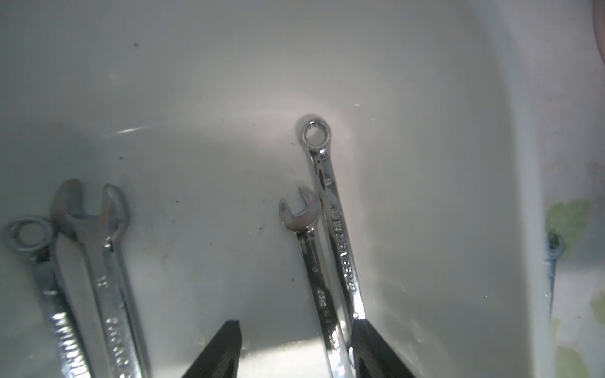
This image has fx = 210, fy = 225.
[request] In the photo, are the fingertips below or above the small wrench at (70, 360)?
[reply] above
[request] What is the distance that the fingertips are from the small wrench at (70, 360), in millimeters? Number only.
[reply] 97
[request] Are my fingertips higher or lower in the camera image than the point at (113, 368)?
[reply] higher
